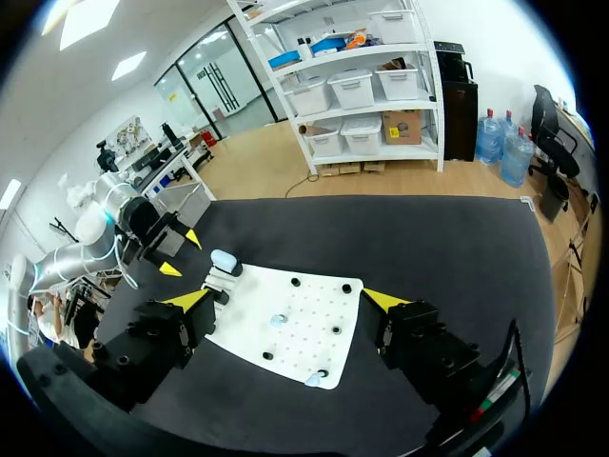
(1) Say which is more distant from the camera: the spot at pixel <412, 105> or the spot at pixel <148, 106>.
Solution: The spot at pixel <148, 106>.
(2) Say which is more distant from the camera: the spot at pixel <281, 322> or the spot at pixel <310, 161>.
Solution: My answer is the spot at pixel <310, 161>.
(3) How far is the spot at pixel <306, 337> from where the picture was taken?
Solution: It's about 9.4 in away.
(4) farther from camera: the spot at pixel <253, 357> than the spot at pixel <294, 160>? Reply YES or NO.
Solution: NO.
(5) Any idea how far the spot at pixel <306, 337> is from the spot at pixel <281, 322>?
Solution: roughly 1.8 in
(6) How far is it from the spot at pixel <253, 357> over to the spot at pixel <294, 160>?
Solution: 84.3 in or so.
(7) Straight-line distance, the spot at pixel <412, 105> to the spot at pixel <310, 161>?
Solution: It comes to 39.9 in.
